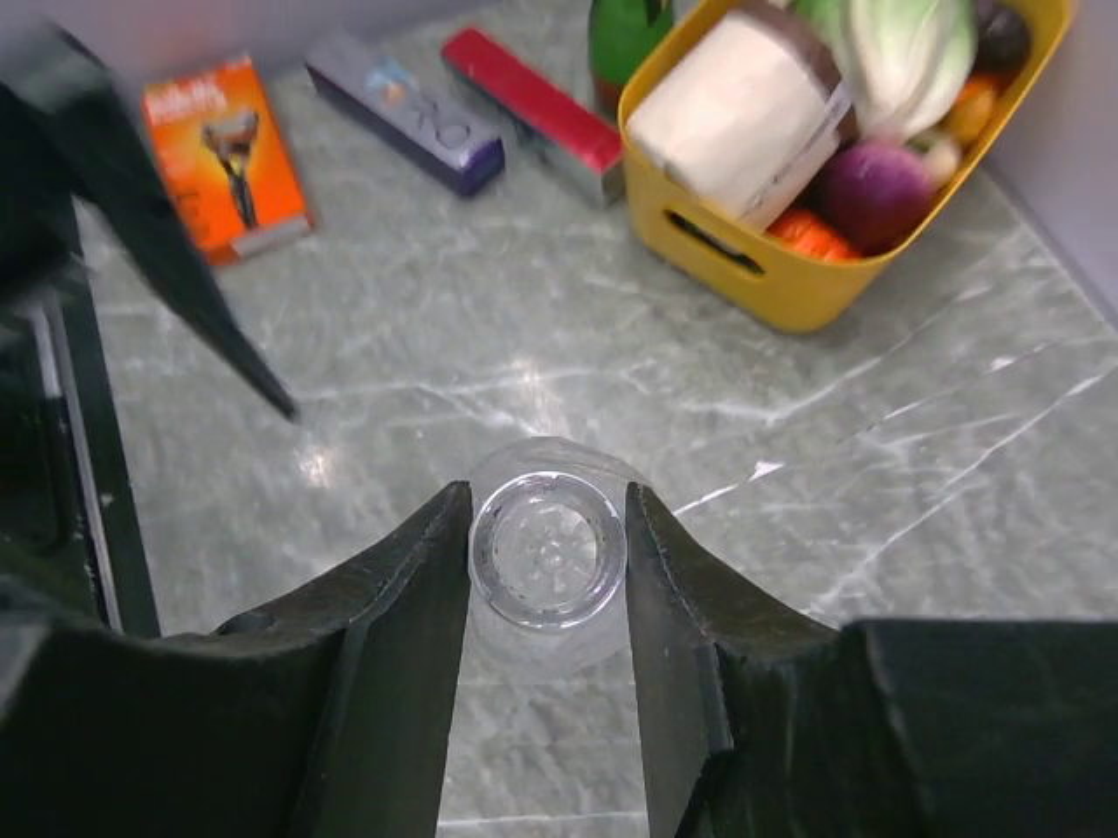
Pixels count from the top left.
Q: Should the camera pan right to bring the round purple vegetable located at (869, 189) to the centre of the shot?
A: Yes
Q: Imagine arms parked at each side of the frame. Which arm, left or right, would need to stretch less to reach the round purple vegetable located at (869, 189)?
A: Right
